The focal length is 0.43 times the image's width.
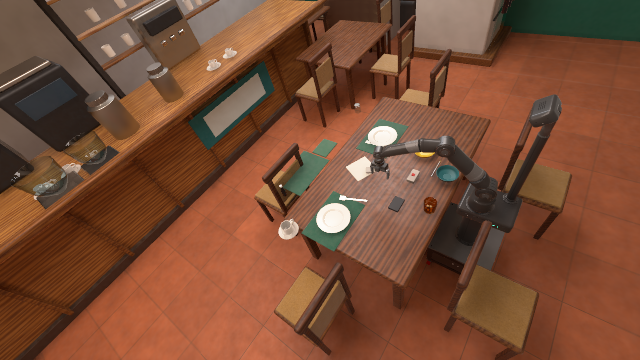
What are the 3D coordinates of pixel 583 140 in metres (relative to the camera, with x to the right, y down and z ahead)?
(2.793, -0.419, 3.028)

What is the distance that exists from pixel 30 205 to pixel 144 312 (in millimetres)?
1378

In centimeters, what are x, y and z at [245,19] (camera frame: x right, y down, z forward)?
(-108.8, -234.3, 417.1)

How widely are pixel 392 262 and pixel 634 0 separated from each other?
15.557 feet

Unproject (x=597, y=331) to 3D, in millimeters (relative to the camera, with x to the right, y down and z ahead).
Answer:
(1968, 1074, 2026)

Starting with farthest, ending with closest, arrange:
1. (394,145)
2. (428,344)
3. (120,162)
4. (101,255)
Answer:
(101,255) > (120,162) > (428,344) > (394,145)

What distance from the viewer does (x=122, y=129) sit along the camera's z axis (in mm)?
2723

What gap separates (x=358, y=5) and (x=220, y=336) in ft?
16.065

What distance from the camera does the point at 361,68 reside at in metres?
4.791

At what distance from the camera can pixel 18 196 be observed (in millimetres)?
2565

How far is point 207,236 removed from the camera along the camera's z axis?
326.4 centimetres

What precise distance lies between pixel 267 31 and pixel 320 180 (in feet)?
7.984

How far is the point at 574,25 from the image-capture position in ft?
13.303

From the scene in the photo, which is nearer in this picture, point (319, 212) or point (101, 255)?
point (319, 212)

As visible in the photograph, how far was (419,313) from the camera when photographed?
232.9cm

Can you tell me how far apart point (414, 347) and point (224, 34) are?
168.63 inches

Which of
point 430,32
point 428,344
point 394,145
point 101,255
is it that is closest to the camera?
point 394,145

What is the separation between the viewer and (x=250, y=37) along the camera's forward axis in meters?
3.721

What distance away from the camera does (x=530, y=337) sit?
6.834 ft

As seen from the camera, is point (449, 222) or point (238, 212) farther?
point (238, 212)

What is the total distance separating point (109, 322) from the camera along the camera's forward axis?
9.346 ft

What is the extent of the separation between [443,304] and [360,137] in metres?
1.582

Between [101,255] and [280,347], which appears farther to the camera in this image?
[101,255]
